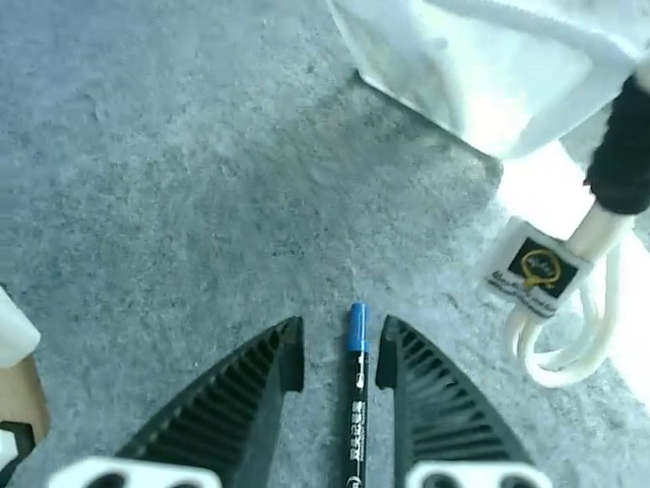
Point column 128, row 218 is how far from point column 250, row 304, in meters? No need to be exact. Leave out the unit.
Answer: 0.08
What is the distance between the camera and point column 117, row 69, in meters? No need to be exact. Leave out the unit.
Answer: 0.28
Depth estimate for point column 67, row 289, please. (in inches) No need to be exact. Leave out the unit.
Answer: 8
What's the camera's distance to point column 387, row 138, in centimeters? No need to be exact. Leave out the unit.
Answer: 29
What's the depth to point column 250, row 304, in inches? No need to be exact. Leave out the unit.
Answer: 9
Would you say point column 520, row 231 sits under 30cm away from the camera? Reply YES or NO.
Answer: YES
